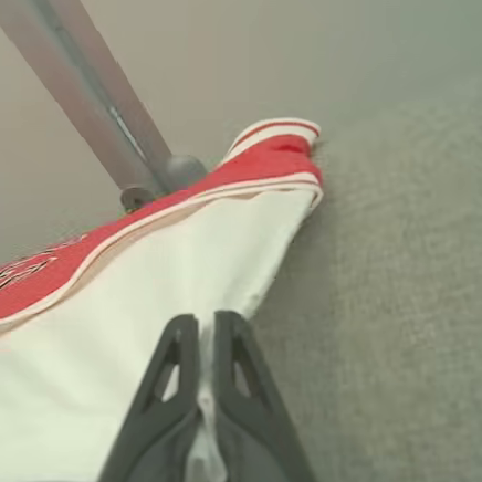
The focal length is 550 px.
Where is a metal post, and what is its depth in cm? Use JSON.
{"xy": [55, 33], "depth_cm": 47.8}
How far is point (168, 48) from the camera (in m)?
0.483
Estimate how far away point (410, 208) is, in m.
0.176
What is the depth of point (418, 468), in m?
0.117
